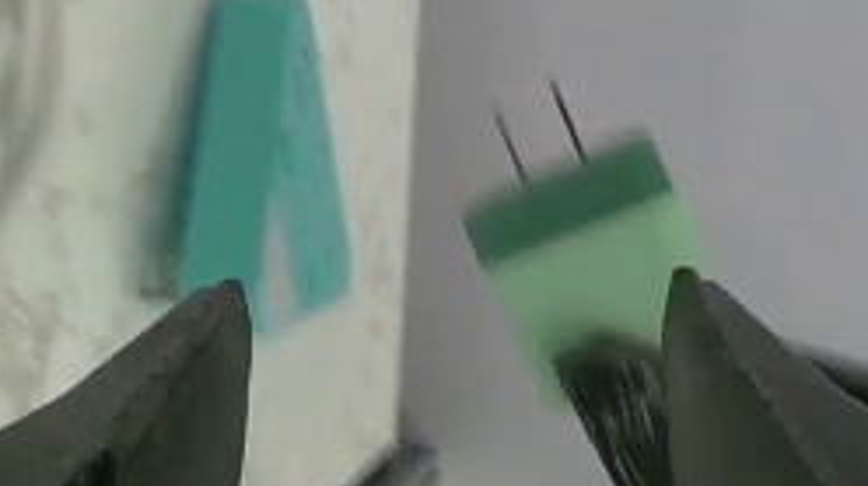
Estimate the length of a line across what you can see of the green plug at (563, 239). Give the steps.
True span: about 3.9 cm
Opposite edges: (489, 279), (669, 184)
Span in the image = sqrt((669 - 489)^2 + (279 - 184)^2) = 204 px
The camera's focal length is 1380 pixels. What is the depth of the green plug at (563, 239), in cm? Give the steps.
Distance from the camera = focal length * true span / span in the image = 1380 * 3.9 / 204 = 26.4 cm
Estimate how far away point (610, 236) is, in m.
0.26
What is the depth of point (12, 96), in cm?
41.3
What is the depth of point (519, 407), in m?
0.84
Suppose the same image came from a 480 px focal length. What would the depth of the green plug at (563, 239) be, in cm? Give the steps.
Distance from the camera = focal length * true span / span in the image = 480 * 3.9 / 204 = 9.2 cm
